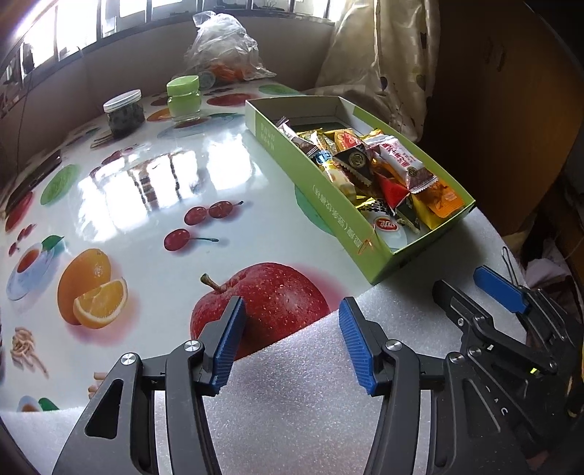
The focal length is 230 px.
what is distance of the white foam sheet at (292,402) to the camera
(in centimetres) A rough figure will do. 9 centimetres
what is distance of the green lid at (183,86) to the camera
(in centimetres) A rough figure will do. 24 centimetres
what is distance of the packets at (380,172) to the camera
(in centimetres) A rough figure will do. 19 centimetres
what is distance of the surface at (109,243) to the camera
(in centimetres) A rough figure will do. 14 centimetres
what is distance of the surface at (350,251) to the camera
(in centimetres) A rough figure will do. 15 centimetres
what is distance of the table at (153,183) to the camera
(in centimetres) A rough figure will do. 18 centimetres
